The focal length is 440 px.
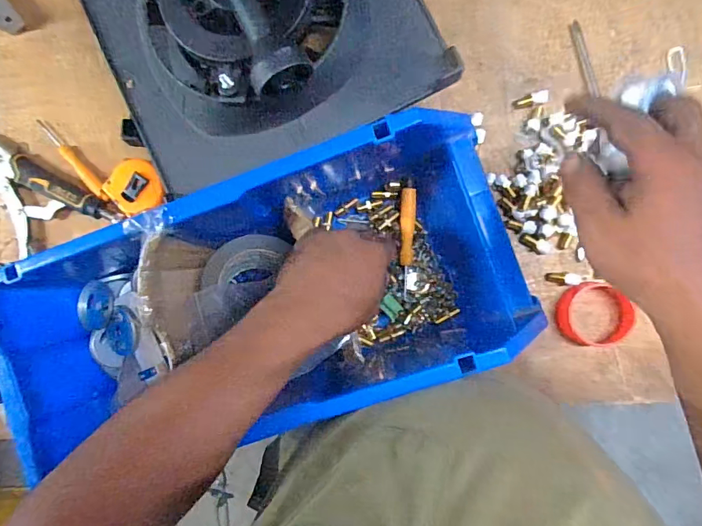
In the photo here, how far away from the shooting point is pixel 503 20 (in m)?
0.513

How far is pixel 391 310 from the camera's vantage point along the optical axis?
0.494 metres

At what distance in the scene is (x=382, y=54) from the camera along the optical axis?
41.9cm

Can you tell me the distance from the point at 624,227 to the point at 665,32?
0.364m

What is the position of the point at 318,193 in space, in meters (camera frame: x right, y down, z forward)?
(-0.038, -0.078, 0.498)

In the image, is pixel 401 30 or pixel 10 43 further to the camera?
pixel 10 43

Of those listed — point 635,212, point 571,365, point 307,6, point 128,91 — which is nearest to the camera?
point 635,212

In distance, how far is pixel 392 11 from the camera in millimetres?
422

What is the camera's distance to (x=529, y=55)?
1.676ft

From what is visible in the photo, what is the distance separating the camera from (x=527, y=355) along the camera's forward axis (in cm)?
49.9

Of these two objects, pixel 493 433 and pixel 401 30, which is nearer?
pixel 493 433

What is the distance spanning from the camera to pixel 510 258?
42.1cm

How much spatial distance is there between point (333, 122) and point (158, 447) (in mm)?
312

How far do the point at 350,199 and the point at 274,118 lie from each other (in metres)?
0.129

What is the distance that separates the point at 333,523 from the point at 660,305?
8.48 inches

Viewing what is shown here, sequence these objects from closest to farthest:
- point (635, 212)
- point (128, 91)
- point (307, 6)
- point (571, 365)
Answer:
point (635, 212)
point (307, 6)
point (128, 91)
point (571, 365)

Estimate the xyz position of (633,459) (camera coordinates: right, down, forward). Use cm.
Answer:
(29.1, 20.6, 49.1)

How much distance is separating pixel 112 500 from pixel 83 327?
0.248 meters

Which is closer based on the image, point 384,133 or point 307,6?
point 384,133

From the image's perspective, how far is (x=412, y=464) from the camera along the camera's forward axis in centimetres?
24.0

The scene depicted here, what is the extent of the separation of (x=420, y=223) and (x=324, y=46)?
0.661 feet

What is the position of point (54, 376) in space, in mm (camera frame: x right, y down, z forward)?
(-274, 105, 380)

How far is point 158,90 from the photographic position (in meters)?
0.423
